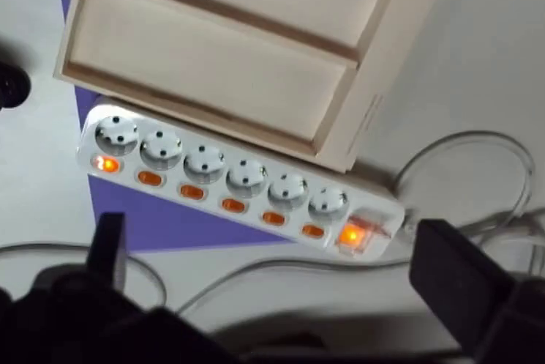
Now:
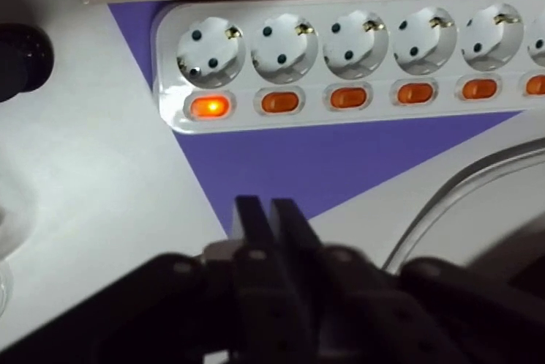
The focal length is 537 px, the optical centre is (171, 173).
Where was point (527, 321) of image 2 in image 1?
on the gripper
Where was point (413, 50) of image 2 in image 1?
[245, 180]
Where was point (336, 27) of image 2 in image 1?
[201, 148]
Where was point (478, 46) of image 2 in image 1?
[285, 193]
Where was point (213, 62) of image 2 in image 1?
[120, 138]
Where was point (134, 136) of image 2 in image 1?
[61, 158]
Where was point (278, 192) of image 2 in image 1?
[140, 227]
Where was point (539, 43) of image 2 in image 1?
[324, 206]
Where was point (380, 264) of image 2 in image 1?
[186, 297]
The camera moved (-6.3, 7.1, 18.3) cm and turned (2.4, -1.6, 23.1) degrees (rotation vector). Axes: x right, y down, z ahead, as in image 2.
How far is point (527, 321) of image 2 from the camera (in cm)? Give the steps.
Match in image 1: it moves with the camera, so can't triangulate
Depth ≈ 10.3 cm
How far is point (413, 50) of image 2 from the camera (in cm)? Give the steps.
Match in image 1: (245, 180)
Lens distortion: small
With the camera's turn undone = (245, 180) rotated by (-2.4, 1.6, -23.1) degrees = (261, 169)
Disparity in x = 261 - 413 = -152 px
Pixels from centre = 261 - 171 = 90 px
Depth = (focal length · move right - pixels from centre · move ahead) / disparity = (537 · (-6.3) - 90 · 18.3) / (-152) = (-3383.1 - 1647) / (-152) = -5030.1 / (-152) = 33.1 cm
